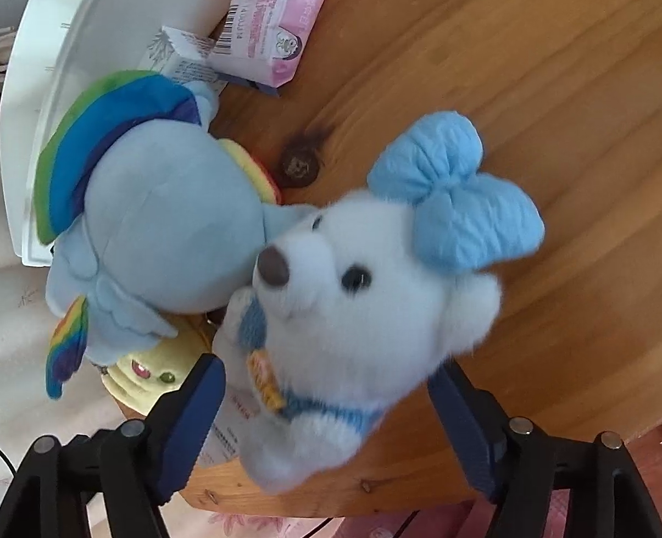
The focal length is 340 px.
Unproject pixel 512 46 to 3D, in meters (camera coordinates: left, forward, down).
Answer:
(-0.059, 0.079, -0.071)

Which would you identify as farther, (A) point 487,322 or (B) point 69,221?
(B) point 69,221

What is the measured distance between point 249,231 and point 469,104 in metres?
0.092

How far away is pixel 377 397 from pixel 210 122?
0.494ft

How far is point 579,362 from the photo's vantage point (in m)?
0.095

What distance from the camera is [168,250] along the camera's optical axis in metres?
0.112

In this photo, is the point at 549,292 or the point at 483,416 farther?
the point at 549,292

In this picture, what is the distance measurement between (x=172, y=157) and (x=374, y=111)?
0.248 feet

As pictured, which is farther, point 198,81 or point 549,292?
point 198,81

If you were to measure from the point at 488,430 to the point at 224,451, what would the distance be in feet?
0.413

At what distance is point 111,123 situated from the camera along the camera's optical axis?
10.6 cm

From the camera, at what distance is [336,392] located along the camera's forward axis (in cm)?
9.8

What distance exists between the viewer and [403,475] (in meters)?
0.149

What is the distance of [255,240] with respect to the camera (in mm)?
130

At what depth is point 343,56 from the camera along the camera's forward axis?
0.111 meters

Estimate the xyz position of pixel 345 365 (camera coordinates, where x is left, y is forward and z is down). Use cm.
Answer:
(-0.4, 9.5, 2.8)

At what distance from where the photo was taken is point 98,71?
115mm

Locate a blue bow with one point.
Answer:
[477,223]

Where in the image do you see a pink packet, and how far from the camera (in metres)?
[278,23], 0.112 metres
